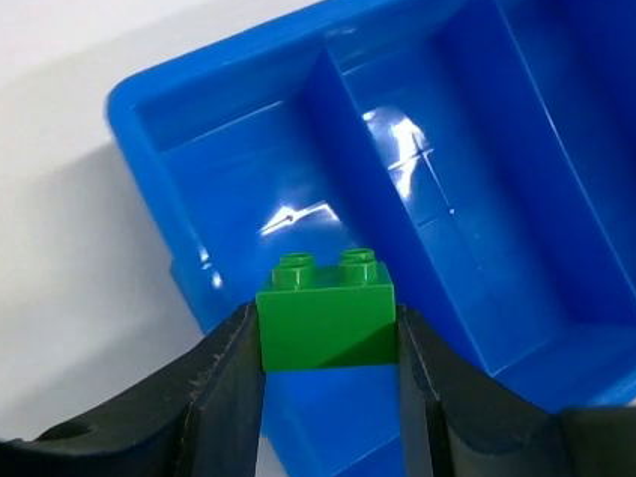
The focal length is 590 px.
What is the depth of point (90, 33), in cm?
27.7
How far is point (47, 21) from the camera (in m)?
0.272
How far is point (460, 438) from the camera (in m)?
0.062
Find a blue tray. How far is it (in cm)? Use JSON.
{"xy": [483, 116], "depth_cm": 31.5}
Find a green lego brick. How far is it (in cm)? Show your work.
Location: (327, 316)
Endpoints: (258, 314), (395, 304)
Span in the image = √((395 - 258)² + (314 - 304)²) = 137 px
Real span ≈ 3.2 cm
Distance from the camera = focal length × real span / span in the image = 590 × 3.2 / 137 = 13.8 cm
